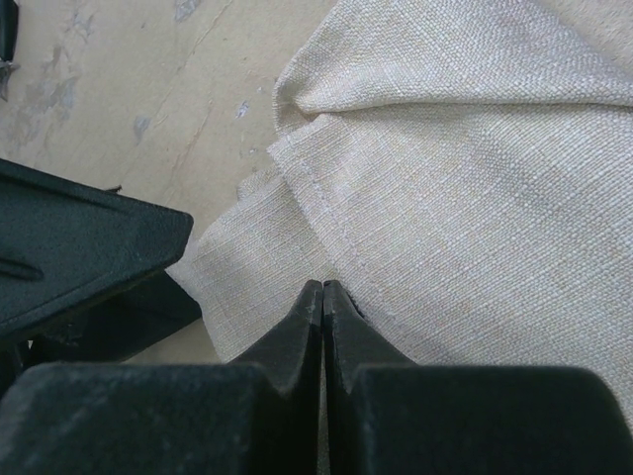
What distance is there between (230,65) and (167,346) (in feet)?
0.461

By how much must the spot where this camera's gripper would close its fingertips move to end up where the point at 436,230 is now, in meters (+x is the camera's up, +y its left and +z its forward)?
(0.020, -0.034, -0.022)

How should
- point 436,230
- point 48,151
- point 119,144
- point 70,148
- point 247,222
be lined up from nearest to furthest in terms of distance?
point 436,230
point 247,222
point 119,144
point 70,148
point 48,151

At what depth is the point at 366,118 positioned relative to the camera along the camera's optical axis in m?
0.138

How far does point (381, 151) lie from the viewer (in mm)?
136

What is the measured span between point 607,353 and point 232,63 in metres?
0.192

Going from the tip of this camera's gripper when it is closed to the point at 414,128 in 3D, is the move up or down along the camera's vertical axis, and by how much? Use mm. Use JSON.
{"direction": "up", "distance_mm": 51}

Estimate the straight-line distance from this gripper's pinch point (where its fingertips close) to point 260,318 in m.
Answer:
0.029

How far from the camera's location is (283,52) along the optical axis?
0.190 meters

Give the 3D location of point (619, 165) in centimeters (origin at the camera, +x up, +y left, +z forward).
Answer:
(1.7, -7.2, 9.9)

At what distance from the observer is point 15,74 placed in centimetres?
39.2

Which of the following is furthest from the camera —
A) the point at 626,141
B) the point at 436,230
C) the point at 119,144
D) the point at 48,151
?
the point at 48,151

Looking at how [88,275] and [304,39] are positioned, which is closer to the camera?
[88,275]

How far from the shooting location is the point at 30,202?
104 millimetres

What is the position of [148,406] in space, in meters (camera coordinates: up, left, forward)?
(-0.013, 0.013, 0.033)

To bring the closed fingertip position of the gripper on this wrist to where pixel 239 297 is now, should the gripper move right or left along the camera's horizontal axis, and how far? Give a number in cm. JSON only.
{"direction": "left", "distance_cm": 3.2}

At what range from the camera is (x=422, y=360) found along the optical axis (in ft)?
0.421

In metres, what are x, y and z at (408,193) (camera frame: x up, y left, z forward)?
(0.014, -0.029, 0.132)

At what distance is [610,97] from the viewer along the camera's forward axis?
9.9 centimetres

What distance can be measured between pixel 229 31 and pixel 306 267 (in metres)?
0.134

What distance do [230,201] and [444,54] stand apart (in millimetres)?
114

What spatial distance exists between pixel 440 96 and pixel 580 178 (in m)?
0.041

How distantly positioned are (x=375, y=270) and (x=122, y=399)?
10.9cm

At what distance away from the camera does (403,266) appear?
133mm

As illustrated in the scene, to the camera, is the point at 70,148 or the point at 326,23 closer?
the point at 326,23

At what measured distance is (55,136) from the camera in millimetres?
321

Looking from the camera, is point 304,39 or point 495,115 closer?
point 495,115
